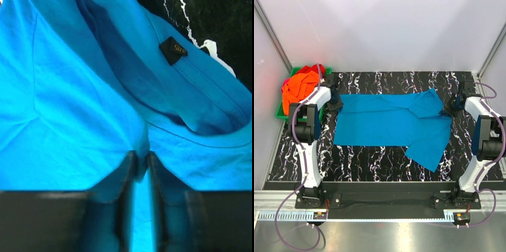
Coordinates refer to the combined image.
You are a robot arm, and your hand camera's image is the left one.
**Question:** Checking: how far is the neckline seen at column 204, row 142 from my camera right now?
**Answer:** about 0.170 m

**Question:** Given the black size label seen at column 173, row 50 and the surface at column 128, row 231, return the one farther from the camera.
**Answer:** the black size label seen at column 173, row 50

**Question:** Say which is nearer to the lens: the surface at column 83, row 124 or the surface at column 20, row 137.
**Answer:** the surface at column 83, row 124

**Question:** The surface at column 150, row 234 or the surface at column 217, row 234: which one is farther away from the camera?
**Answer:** the surface at column 150, row 234

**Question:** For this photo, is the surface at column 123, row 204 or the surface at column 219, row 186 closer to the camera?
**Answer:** the surface at column 123, row 204

